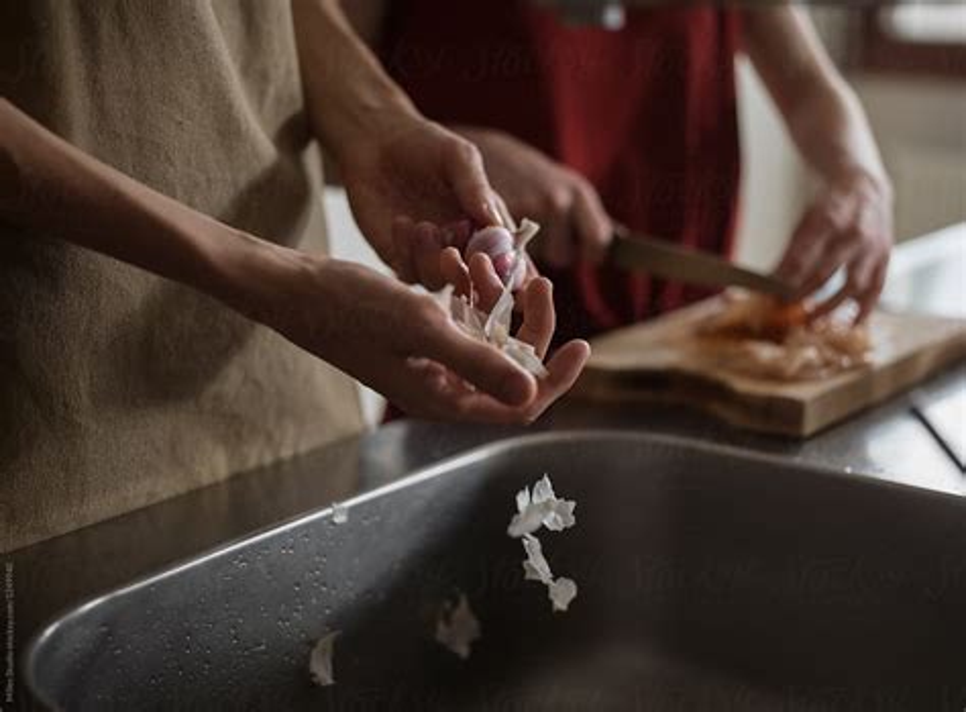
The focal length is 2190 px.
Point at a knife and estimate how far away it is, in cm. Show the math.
Position in the image: (687, 266)
Edge pixels: (612, 245), (795, 294)
Size in pixels = √((795 - 612)² + (294 - 245)²) = 189 px
Physical size ≈ 17.0 cm
Depth = focal length × physical size / size in pixels = 2190 × 17.0 / 189 = 197.0 cm
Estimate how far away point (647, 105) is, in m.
2.352
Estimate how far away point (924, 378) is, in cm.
192.2
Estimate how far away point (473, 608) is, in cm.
164.8
